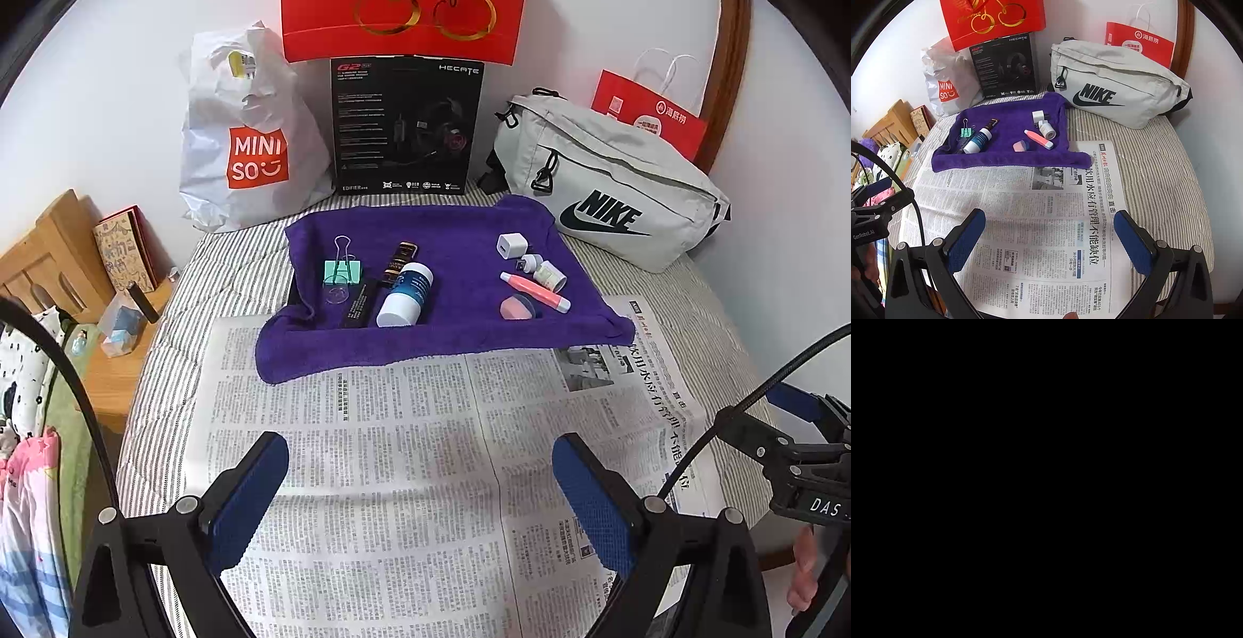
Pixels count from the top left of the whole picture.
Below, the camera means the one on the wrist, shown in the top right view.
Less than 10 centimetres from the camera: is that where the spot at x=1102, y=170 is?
No.

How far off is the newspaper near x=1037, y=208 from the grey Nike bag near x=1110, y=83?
About 33.6 centimetres.

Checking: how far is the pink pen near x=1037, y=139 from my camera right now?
About 34.1 centimetres.

